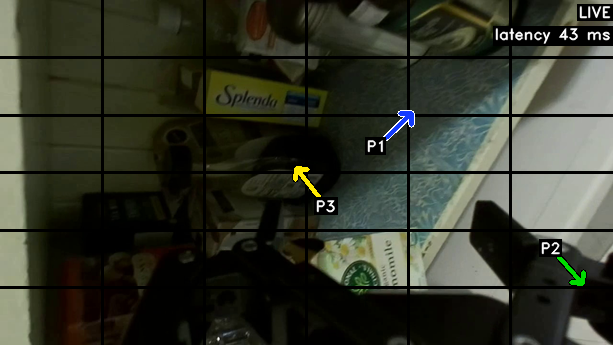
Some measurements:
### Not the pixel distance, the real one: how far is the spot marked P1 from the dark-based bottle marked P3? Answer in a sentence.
A string stretched from the spot marked P1 to the dark-based bottle marked P3 would measure 13 cm.

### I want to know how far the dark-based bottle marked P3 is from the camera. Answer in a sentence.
Along the camera's viewing axis, the dark-based bottle marked P3 is 37 cm out.

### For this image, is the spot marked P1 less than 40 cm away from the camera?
Yep.

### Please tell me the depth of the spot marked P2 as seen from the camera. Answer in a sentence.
The estimated depth of the spot marked P2 from the camera is 11 cm.

